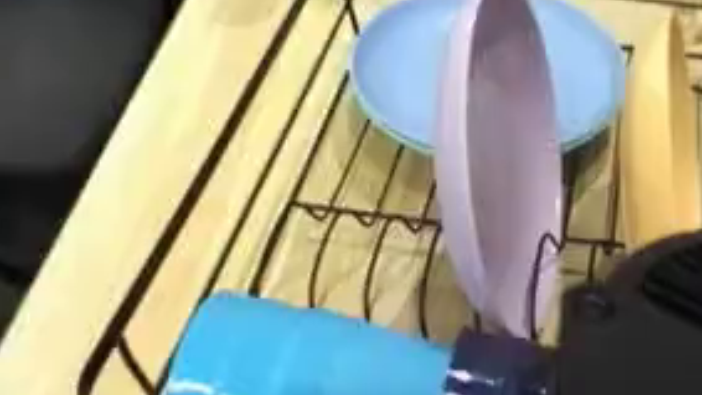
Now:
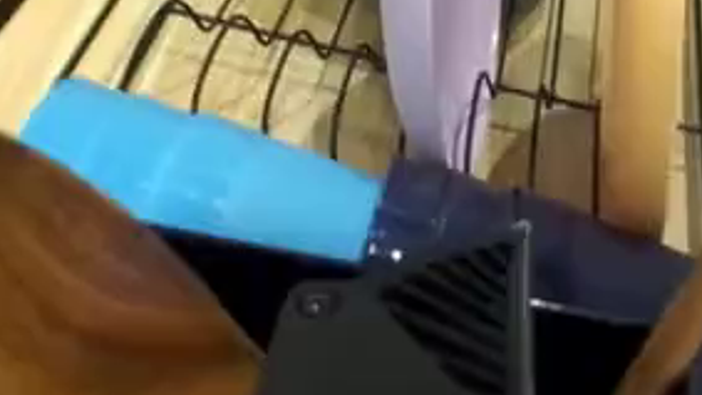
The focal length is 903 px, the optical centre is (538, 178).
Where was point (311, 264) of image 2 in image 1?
out of view
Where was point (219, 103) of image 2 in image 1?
[335, 279]
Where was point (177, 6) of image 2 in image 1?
[297, 202]
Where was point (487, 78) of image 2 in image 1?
[551, 237]
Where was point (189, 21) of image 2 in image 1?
[307, 214]
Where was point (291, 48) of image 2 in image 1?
[389, 225]
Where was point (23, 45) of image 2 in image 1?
[184, 247]
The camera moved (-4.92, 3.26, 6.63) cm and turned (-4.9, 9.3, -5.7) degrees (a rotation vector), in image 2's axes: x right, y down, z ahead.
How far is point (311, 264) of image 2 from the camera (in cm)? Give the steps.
Same point in image 1: out of view, so can't triangulate
Depth ≈ 22.8 cm
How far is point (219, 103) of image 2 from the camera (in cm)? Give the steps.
Same point in image 1: (335, 279)
Lens distortion: small
Without the rotation = (335, 279) rotated by (4.9, -9.3, 5.7) degrees = (170, 175)
Disparity in y = 175 - 103 = 72 px
Pixels from centre = 175 - 178 = -3 px
Depth = (focal length × move down - pixels from centre × move ahead) / disparity = (903 × 3.26 - (-3) × 6.63) / 72 = (2943.78 - (-19.89)) / 72 = 2963.67 / 72 = 41.2 cm
